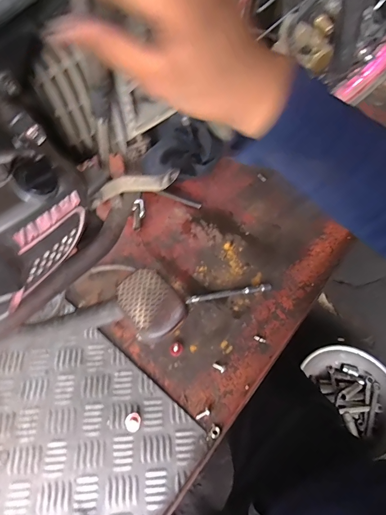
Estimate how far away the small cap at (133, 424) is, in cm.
45.0
